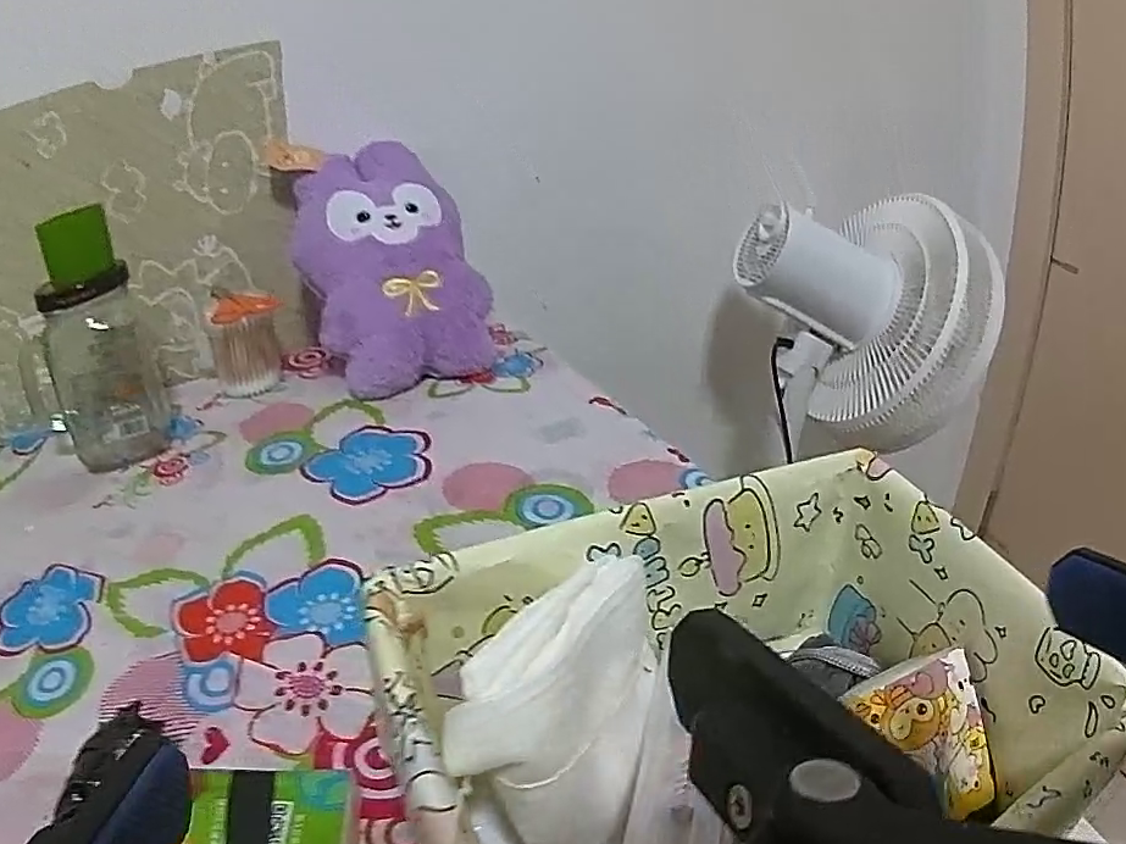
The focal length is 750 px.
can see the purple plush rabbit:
Yes
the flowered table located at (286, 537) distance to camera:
42 cm
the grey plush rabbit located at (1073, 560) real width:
Grey plush rabbit not visible
